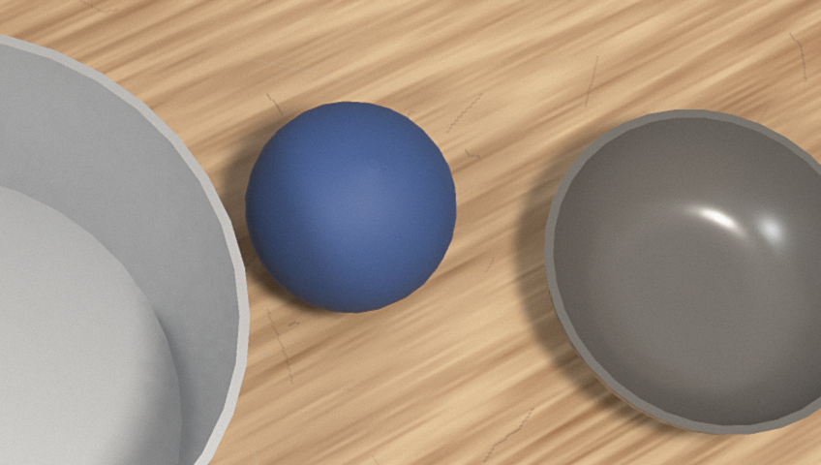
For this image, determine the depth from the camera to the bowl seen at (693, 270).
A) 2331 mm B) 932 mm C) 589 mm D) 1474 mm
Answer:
B) 932 mm
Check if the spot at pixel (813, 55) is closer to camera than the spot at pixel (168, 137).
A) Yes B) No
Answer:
B) No
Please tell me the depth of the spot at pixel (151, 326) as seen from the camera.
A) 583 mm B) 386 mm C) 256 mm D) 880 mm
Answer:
D) 880 mm
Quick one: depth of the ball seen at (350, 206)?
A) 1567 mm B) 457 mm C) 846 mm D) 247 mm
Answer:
C) 846 mm
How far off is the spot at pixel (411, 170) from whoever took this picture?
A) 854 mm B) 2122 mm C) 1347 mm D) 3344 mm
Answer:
A) 854 mm
